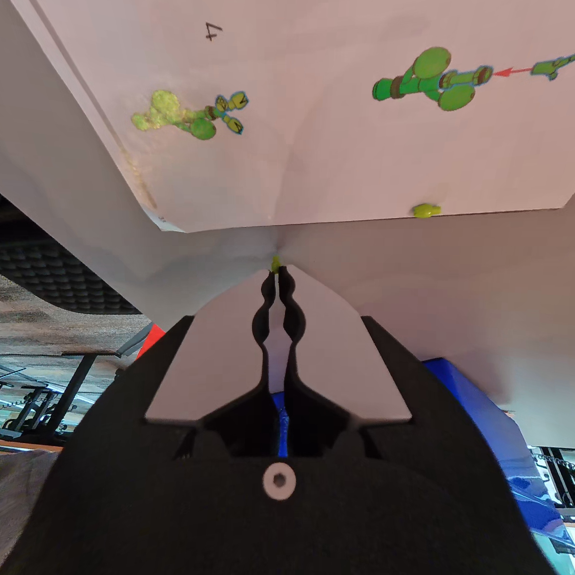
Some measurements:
Which is nearer to us in this shot, pixel [116, 127] or pixel [561, 27]?
Answer:
pixel [561, 27]
Depth reading at pixel [358, 347]?
Answer:
around 83 mm
Which is closest to the camera between pixel [309, 34] and pixel [78, 305]?
Answer:
pixel [309, 34]
Estimate the real-world distance between pixel [561, 27] and pixel [214, 418].
Answer:
around 130 mm
For the log: distance between pixel [309, 34] and pixel [388, 530]?
Answer:
around 114 mm
How far is pixel [358, 347] to pixel [116, 127]?
Answer:
around 116 mm
depth of pixel [214, 418]
Answer:
around 63 mm
What's the camera's distance to pixel [388, 530]?
Answer:
around 43 mm
